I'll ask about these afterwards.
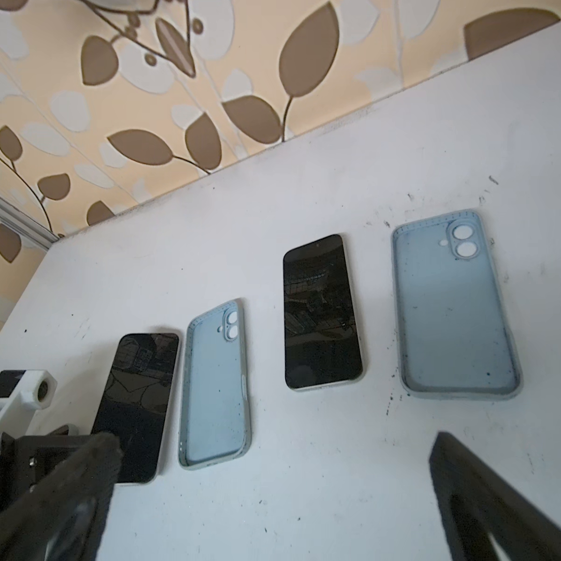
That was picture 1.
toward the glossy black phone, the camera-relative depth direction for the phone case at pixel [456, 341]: farther
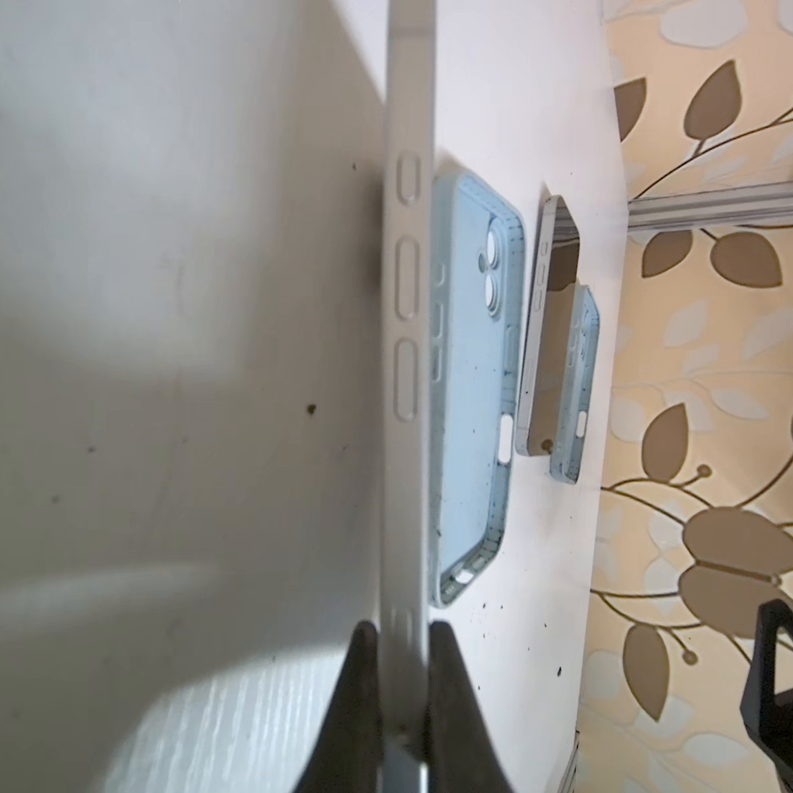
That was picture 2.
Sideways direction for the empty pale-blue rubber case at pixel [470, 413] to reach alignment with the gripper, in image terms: left.
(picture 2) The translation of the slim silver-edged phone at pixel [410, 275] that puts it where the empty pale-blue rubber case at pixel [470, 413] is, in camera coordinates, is 0.027 metres to the right, 0.024 metres down and 0.118 metres forward.
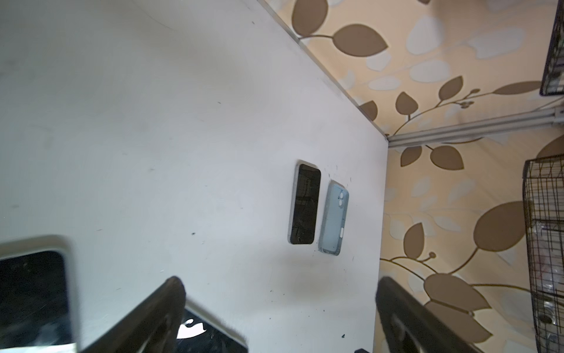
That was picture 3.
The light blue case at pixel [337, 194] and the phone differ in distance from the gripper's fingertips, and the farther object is the light blue case.
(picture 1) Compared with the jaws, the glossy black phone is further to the left in the image.
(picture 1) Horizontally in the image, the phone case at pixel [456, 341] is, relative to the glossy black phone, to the right.
